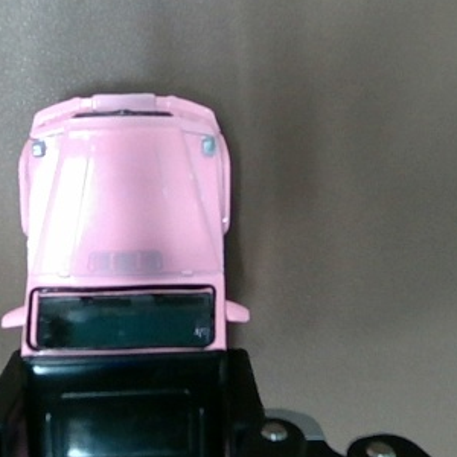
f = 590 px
the pink jeep toy at (x=122, y=172) span across (inches): 1.9
